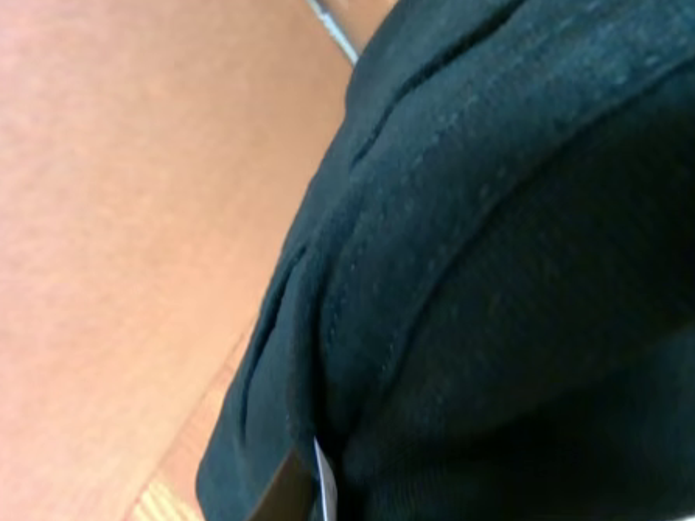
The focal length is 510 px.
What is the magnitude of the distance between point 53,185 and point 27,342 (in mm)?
110

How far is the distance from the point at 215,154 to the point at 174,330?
15.0cm

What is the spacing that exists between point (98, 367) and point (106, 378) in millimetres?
13

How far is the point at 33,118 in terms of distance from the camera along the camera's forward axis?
1.022ft

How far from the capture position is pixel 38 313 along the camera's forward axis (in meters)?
0.35

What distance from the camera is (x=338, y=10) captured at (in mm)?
402

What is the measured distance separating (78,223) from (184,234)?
0.08 metres

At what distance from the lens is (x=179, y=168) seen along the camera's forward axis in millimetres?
383

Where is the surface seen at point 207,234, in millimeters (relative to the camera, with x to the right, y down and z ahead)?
(-113, -21, 419)

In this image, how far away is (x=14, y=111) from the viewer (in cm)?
30.4

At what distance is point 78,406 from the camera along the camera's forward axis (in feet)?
1.29

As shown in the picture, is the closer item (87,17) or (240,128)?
(87,17)

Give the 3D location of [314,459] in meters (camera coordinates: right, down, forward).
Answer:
(-0.005, 0.029, 0.075)

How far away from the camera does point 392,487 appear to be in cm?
8.1

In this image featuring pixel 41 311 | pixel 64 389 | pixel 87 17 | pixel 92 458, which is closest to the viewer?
pixel 87 17

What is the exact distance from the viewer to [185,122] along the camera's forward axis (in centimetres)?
37.5

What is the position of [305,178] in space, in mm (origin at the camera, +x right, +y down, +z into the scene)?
(-38, -76, 474)

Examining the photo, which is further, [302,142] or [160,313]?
[302,142]

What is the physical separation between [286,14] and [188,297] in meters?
0.24

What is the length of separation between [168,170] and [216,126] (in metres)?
0.05

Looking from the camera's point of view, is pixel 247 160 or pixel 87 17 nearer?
pixel 87 17

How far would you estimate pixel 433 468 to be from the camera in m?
0.07

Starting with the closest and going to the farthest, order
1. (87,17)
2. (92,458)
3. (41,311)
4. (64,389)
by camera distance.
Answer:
(87,17), (41,311), (64,389), (92,458)
